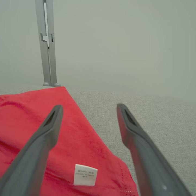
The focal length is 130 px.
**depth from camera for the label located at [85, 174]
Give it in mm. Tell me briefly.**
The depth is 154 millimeters.

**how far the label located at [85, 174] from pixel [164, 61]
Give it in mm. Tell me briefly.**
About 750 millimeters, straight-line.

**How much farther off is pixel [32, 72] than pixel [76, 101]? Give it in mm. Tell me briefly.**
Around 365 millimeters, I think.

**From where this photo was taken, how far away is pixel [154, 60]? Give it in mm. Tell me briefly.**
It's 739 millimeters away.

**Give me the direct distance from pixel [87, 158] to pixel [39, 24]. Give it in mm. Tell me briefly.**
~670 millimeters

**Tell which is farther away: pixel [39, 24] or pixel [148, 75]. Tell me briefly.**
I think pixel [148, 75].

